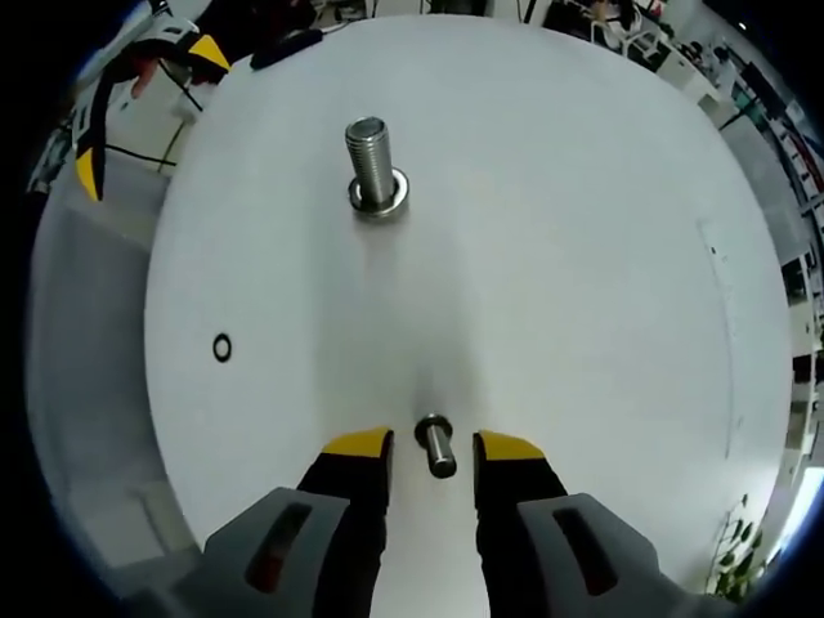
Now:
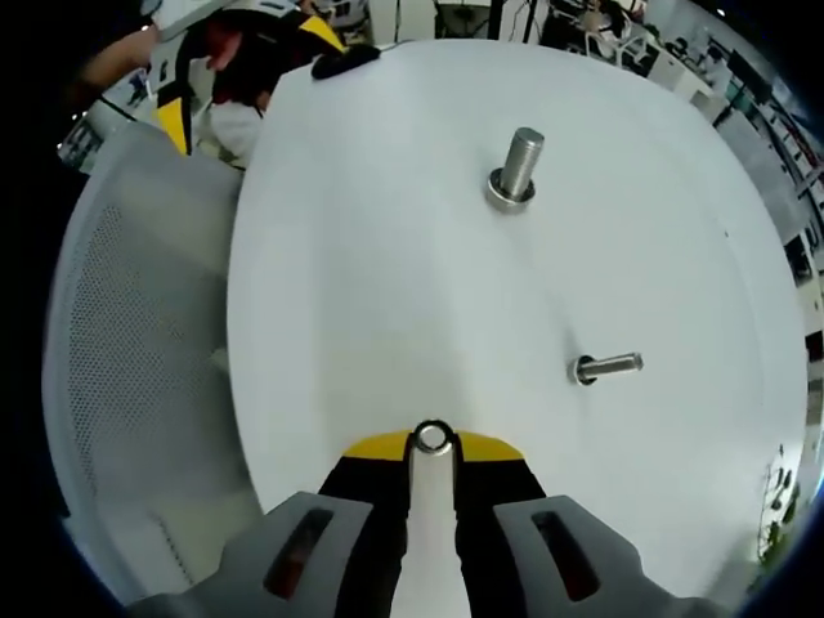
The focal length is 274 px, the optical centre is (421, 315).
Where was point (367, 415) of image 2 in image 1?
[235, 434]
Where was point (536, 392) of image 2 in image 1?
hidden
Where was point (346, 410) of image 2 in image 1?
[221, 426]
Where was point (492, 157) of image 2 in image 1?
hidden
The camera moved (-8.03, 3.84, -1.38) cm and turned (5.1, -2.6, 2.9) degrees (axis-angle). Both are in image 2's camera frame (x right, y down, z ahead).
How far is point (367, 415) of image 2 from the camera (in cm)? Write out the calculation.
Same point in image 1: (235, 434)
Lens distortion: too large to triangulate
Depth by eye ≈ 14.7 cm
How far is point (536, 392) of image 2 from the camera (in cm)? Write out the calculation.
Same point in image 1: hidden, so can't triangulate
Depth by eye ≈ 14.6 cm
